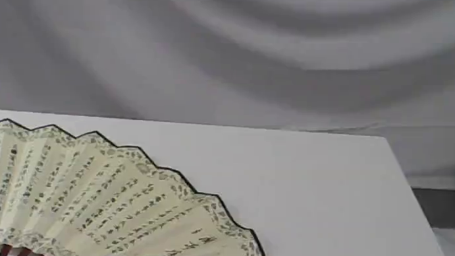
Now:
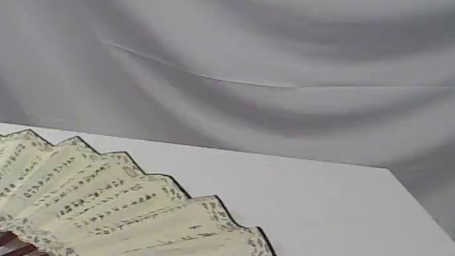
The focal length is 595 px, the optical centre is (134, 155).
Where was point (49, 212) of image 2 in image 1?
[73, 228]
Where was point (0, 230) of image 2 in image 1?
[33, 252]
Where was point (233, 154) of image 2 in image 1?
[239, 135]
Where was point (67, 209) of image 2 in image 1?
[88, 222]
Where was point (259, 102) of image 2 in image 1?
[284, 6]
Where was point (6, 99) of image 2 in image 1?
[31, 17]
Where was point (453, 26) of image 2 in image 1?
out of view
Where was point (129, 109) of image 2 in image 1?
[152, 20]
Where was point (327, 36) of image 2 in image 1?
out of view
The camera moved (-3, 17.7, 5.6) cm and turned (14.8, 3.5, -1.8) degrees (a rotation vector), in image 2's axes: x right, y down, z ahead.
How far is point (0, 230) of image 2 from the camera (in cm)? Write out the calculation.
Same point in image 1: (33, 252)
Lens distortion: small
Without the rotation = (33, 252) rotated by (-14.8, -3.5, 1.8) degrees = (-21, 419)
Disparity in y = 419 − 230 = 189 px
Pixels from centre = 419 − 155 = 264 px
Depth = (focal length × move down − pixels from centre × move ahead) ÷ disparity = (595 × 17.7 − 264 × 5.6) ÷ 189 = (10531.5 − 1478.4) ÷ 189 = 9053.1 ÷ 189 = 47.9 cm
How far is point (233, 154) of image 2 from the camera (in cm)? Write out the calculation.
Same point in image 1: (239, 135)
Lens distortion: small
Without the rotation = (239, 135) rotated by (-14.8, -3.5, 1.8) degrees = (202, 293)
Disparity in y = 293 − 154 = 139 px
Pixels from centre = 293 − 155 = 138 px
Depth = (focal length × move down − pixels from centre × move ahead) ÷ disparity = (595 × 17.7 − 138 × 5.6) ÷ 139 = (10531.5 − 772.8) ÷ 139 = 9758.7 ÷ 139 = 70.2 cm
